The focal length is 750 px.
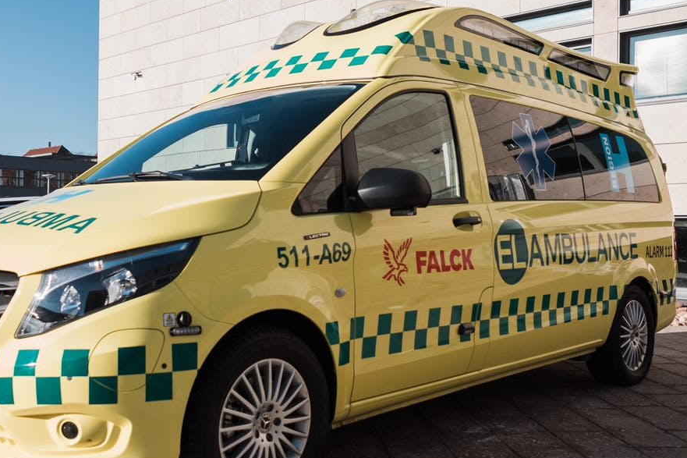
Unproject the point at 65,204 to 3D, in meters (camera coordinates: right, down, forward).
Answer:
(-1.20, -0.11, 3.17)

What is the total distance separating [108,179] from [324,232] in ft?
4.15

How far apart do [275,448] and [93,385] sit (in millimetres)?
826

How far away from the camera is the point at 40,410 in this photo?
250cm

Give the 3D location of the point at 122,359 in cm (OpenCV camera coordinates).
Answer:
(-75, 44, 249)

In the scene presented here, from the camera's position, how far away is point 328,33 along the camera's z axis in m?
4.19

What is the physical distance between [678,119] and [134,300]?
9.49m

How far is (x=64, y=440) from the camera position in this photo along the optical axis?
100 inches

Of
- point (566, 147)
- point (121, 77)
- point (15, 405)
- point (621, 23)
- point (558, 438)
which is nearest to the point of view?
point (15, 405)

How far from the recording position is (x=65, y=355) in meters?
2.47

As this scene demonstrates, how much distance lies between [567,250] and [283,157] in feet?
7.04

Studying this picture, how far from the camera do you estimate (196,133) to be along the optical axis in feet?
13.3

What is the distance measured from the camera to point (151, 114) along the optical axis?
17.5 meters

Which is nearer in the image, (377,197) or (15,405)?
(15,405)

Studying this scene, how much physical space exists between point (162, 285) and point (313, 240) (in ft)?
2.32

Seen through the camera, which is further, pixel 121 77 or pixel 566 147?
pixel 121 77

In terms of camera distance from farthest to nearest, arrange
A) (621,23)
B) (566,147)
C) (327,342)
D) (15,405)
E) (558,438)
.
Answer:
(621,23) → (566,147) → (558,438) → (327,342) → (15,405)

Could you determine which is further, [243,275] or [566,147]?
[566,147]

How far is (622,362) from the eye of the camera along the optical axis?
527cm

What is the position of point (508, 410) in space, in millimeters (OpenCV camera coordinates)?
(1028, 1131, 4707)

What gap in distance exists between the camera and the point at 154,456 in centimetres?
256

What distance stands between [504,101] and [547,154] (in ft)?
1.53

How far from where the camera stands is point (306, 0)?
14647mm
